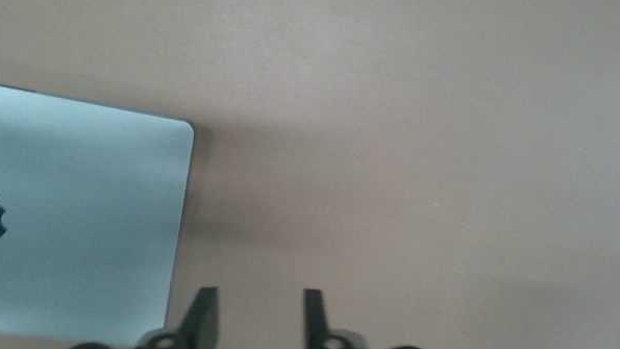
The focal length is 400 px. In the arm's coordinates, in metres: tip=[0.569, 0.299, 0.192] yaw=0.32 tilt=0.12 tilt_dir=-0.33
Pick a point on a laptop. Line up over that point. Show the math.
Laptop: pixel (70, 188)
Going straight down, the gripper lands at: (253, 193)
Gap right in the picture ≈ -0.151 m
Gap up in the picture ≈ 0.013 m
Picture right, in the arm's axes = (cos(yaw), sin(yaw)) = (cos(0.32), sin(0.32)) = (0.949, 0.315)
Picture up, in the arm's axes = (-sin(yaw), cos(yaw)) = (-0.315, 0.949)
Move = gap right · picture right + gap up · picture up = -0.151 · (0.949, 0.315) + 0.013 · (-0.315, 0.949) = (-0.147, -0.035) m
Target = tip + move = (0.569, 0.299) + (-0.147, -0.035) = (0.422, 0.264) m
Distance to move = √((-0.147)² + (-0.035)²) = 0.151 m
Lined up before moving (within 0.02 m)? 0.151 ≥ 0.02, so no
